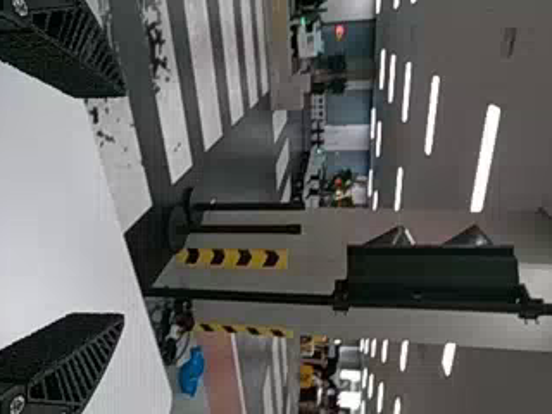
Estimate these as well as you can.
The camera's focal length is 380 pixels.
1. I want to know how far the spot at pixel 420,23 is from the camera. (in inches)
~271.7 inches
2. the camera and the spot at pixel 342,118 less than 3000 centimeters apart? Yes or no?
Yes
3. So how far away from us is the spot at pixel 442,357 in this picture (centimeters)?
~533.0 centimeters
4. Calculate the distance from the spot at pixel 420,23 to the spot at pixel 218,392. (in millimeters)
~6935 millimeters
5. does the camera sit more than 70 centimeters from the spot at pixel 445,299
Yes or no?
Yes
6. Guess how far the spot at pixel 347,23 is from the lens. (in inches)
~527.3 inches
